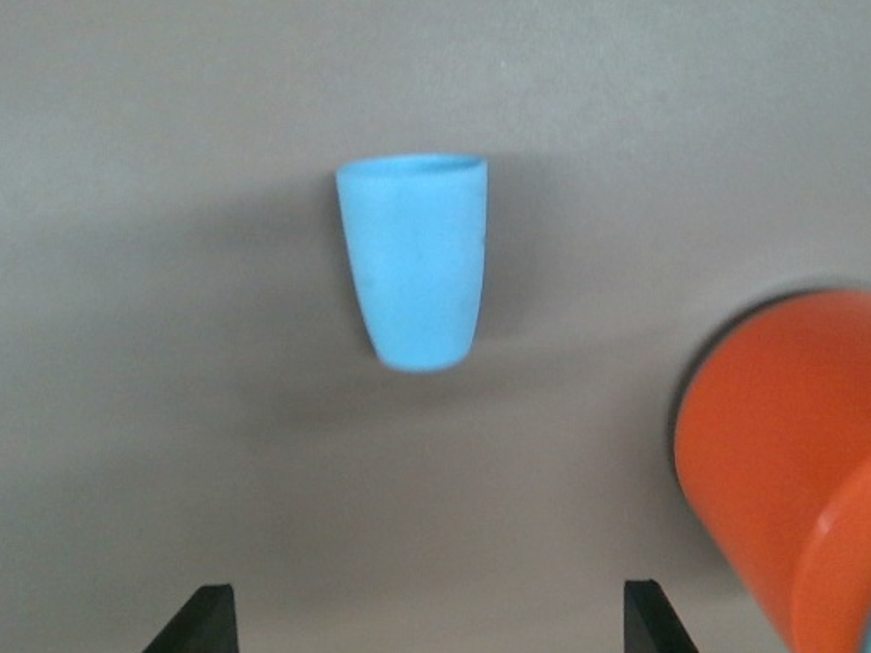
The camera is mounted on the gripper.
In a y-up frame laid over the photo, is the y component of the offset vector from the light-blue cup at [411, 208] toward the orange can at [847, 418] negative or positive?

negative

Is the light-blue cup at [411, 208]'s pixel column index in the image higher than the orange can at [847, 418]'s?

no

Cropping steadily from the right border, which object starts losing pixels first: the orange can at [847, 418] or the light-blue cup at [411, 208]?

the orange can

